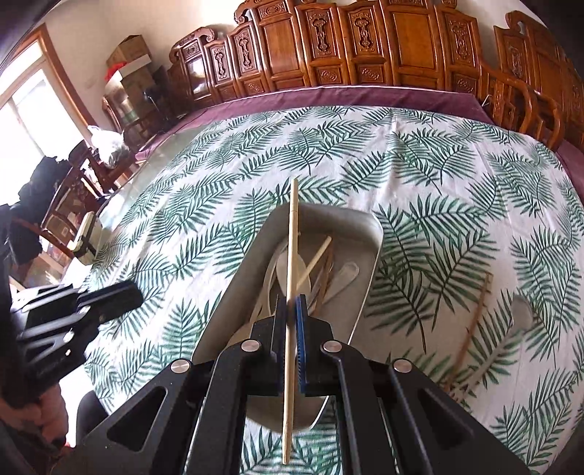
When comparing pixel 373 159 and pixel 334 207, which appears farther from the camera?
pixel 373 159

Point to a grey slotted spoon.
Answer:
[522, 311]

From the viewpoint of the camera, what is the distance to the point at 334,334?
0.201 m

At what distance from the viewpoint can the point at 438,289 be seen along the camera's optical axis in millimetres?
194

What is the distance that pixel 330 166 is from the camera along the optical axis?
346mm

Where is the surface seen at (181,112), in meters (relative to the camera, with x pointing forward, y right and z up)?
(1.422, -0.875, 1.078)

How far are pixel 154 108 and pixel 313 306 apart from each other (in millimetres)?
1827

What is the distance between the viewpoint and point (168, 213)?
0.410 metres

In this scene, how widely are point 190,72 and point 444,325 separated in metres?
1.909

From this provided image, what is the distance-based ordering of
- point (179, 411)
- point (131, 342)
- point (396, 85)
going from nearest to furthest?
point (179, 411) → point (131, 342) → point (396, 85)

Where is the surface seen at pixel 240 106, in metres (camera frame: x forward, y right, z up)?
(1.039, -0.273, 0.764)

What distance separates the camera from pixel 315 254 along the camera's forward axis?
25.5 centimetres

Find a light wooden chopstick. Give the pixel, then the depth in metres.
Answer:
[291, 256], 0.134 metres

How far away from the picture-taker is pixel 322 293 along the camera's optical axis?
22.5 centimetres

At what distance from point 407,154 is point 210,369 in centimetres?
39.2

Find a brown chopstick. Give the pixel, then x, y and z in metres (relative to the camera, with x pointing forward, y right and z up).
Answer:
(473, 325), at (0.159, 0.183, -0.079)

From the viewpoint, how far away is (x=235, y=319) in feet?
0.699

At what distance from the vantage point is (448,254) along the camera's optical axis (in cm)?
21.0

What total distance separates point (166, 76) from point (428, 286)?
212.7 cm

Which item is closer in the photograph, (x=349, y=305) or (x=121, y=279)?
(x=349, y=305)
